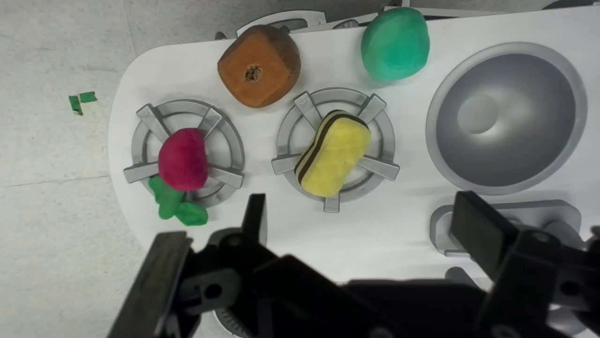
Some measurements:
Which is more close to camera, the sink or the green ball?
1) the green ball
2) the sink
1
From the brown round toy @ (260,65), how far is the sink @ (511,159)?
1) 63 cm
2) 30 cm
2
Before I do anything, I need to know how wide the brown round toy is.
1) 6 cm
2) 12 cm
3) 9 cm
3
